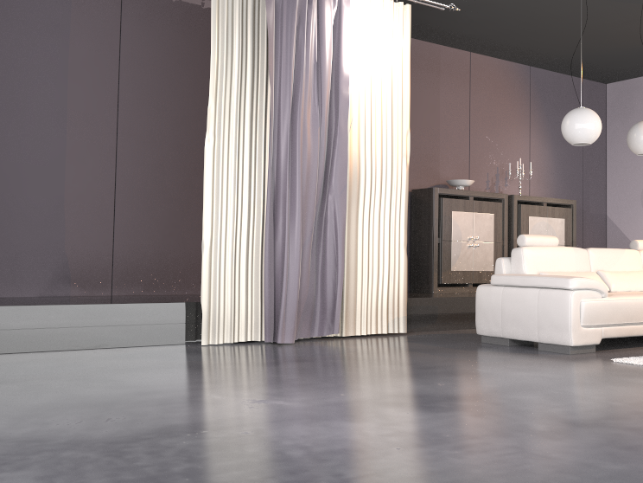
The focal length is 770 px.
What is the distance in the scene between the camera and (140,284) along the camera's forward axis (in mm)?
6446

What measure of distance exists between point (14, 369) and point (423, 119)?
519 cm

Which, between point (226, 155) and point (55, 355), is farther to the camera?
point (226, 155)

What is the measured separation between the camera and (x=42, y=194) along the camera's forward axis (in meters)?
6.02

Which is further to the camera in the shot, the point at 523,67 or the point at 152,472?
the point at 523,67

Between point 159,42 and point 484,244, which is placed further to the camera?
point 484,244

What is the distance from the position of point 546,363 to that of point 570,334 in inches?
20.9

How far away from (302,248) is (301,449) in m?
3.29

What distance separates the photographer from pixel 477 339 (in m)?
6.17

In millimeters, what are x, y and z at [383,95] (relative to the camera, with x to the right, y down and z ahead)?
(522, -1230, 6417)

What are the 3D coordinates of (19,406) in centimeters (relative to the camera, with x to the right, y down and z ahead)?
(-125, 68, 323)

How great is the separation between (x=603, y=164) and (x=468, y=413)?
7.57 metres

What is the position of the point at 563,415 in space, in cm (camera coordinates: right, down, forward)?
(100, 72, 315)

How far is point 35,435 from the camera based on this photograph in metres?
2.72

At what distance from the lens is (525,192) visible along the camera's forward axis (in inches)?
356

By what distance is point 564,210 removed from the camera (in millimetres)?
8807

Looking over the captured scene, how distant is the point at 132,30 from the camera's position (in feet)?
21.1

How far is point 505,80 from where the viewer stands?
29.1 feet

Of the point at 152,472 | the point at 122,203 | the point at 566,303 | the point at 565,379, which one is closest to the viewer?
the point at 152,472

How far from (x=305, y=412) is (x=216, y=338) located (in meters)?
2.46

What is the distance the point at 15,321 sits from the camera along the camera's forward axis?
16.3ft

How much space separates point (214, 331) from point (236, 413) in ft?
8.00

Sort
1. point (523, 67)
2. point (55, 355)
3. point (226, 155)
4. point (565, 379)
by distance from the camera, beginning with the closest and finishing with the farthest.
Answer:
point (565, 379), point (55, 355), point (226, 155), point (523, 67)
